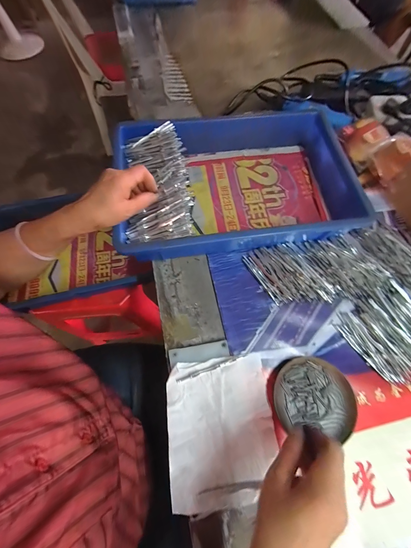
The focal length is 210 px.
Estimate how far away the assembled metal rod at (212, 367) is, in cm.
32.4
